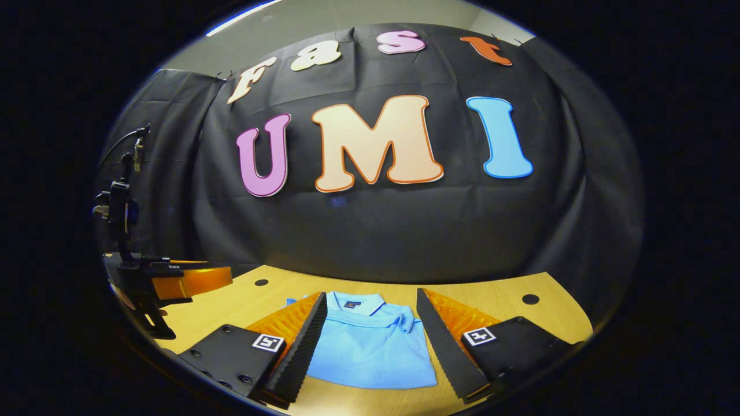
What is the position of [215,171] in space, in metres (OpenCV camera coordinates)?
(-0.699, -0.213, 0.588)

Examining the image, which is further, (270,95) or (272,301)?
(270,95)

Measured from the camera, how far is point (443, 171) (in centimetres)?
45.5

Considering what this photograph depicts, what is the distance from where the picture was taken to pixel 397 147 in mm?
470

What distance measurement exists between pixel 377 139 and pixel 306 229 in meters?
0.374

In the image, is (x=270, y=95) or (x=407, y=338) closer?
(x=407, y=338)

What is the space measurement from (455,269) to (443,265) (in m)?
0.045

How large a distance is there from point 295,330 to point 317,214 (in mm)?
483

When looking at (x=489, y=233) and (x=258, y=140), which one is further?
(x=258, y=140)

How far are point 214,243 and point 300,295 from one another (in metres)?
0.589

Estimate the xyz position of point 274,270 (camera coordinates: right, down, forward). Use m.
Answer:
(-0.384, 0.256, 0.630)

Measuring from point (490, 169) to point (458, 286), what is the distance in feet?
1.297

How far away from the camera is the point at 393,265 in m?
0.538

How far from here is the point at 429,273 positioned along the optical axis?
522 millimetres

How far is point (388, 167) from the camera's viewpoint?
48.1 centimetres

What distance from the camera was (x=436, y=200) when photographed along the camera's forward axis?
0.470 m

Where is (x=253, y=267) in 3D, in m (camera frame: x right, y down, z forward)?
(-0.512, 0.270, 0.653)

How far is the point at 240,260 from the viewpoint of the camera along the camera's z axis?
0.641 m

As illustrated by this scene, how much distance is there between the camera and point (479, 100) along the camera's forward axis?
0.397m

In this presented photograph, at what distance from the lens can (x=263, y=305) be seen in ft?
1.313

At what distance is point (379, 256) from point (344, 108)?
0.528 meters

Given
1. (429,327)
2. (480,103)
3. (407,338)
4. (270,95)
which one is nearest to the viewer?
(429,327)

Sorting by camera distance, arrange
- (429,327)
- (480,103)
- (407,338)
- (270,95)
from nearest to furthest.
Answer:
(429,327)
(407,338)
(480,103)
(270,95)
